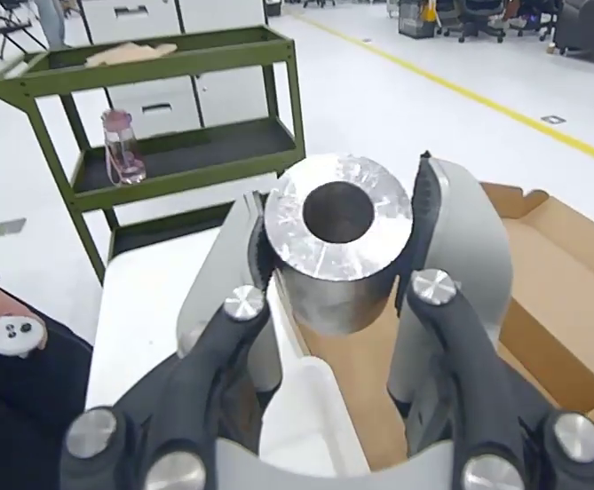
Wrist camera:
how far away is the surface at [525, 167] from the camera in this shot
(Unit: centimeters)
=> 177
From where this photo was taken, how far away is the surface at [359, 397], in centimeters?
=> 44
So how far away from us is the metal bushing at [336, 283] in this picture, in centimeters?
=> 10
From this vantage point, how far off is the surface at [231, 88], in centimeters?
=> 197
Next: the surface at [419, 123] or the surface at [493, 65], which is closer to the camera?
=> surface at [419, 123]
